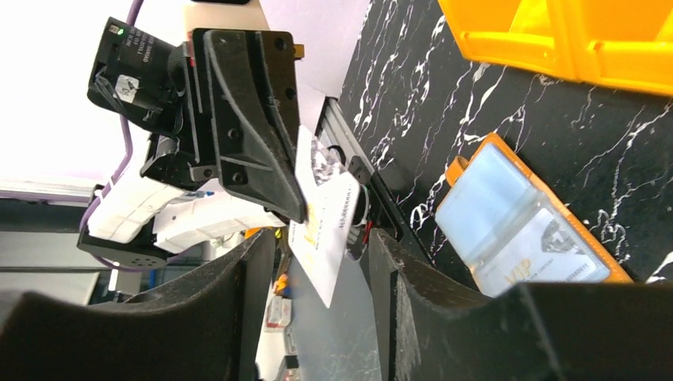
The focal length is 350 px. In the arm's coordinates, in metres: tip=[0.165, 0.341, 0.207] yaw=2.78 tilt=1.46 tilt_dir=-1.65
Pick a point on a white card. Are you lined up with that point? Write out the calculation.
White card: at (328, 184)
Where the gripper would land if it went straight down: (343, 237)
Error right in the picture ~ 0.003 m
Error up in the picture ~ 0.024 m
Picture right, in the arm's axes = (cos(yaw), sin(yaw)) = (cos(2.78), sin(2.78)) = (-0.935, 0.354)
Picture up, in the arm's axes = (-sin(yaw), cos(yaw)) = (-0.354, -0.935)
Move = error right * picture right + error up * picture up = 0.003 * (-0.935, 0.354) + 0.024 * (-0.354, -0.935) = (-0.011, -0.021) m
Goal = tip + move = (0.165, 0.341) + (-0.011, -0.021) = (0.154, 0.320) m
Length of the move = sqrt((-0.011)**2 + (-0.021)**2) = 0.024 m
Lined up (within 0.02 m)? 0.024 >= 0.02, so no
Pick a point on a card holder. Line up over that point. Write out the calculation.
Card holder: at (520, 240)
Where the gripper would land if it went straight down: (343, 237)
Error right in the picture ~ -0.047 m (measured in the arm's xy plane; from this camera angle, the point appears right of the landing spot)
Error up in the picture ~ 0.025 m
Picture right, in the arm's axes = (cos(yaw), sin(yaw)) = (cos(2.78), sin(2.78)) = (-0.935, 0.354)
Picture up, in the arm's axes = (-sin(yaw), cos(yaw)) = (-0.354, -0.935)
Move = error right * picture right + error up * picture up = -0.047 * (-0.935, 0.354) + 0.025 * (-0.354, -0.935) = (0.035, -0.040) m
Goal = tip + move = (0.165, 0.341) + (0.035, -0.040) = (0.200, 0.301) m
Length of the move = sqrt(0.035**2 + (-0.040)**2) = 0.053 m
Lined up already (within 0.02 m)? 0.053 >= 0.02, so no
